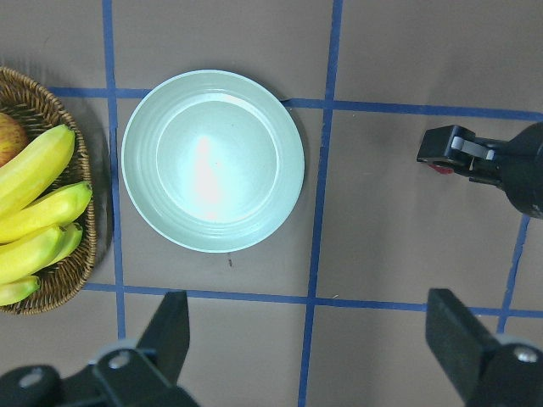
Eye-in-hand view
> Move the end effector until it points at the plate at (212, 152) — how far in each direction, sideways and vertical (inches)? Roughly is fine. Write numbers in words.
four inches to the left and one inch up
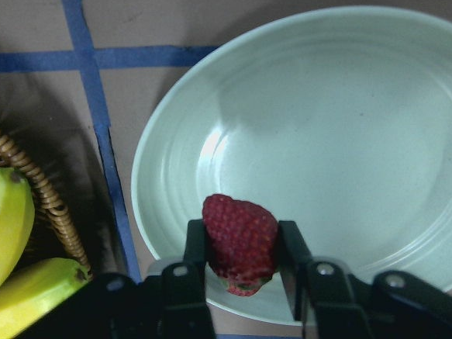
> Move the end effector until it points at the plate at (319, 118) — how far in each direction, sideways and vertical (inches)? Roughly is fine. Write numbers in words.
one inch to the right and two inches up
